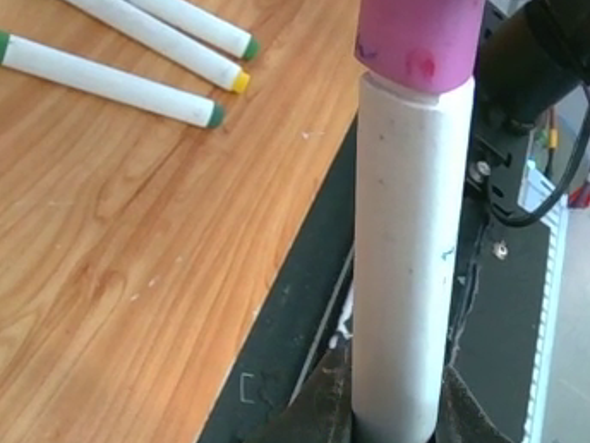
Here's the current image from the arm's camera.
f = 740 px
Distance between pixel [192, 440] and pixel [470, 208] please
a: 9.0 inches
b: 14.0 inches
c: 21.7 inches
a
Is the distance from the camera to pixel [162, 325] greater than the distance to pixel [487, 162]?
a: Yes
b: No
b
What's the straight distance from pixel [487, 162] over to pixel [162, 325]?
a: 19.0 inches
b: 75.4 inches
c: 9.6 inches
d: 37.9 inches
c
Depth check: which is nearer the camera, pixel [568, 21] or pixel [192, 440]?
a: pixel [192, 440]
b: pixel [568, 21]
a
Work out how far pixel [470, 208] is from the camera's viewpoint.
a: 16.9 inches
b: 30.4 inches
c: 54.7 inches
d: 9.4 inches
a
Estimate how far from the lens pixel [410, 339] is.
a: 3.9 inches
b: 1.9 inches
c: 7.8 inches
d: 0.9 inches
a
Find the depth of pixel [525, 133].
a: 13.7 inches
b: 19.5 inches
b
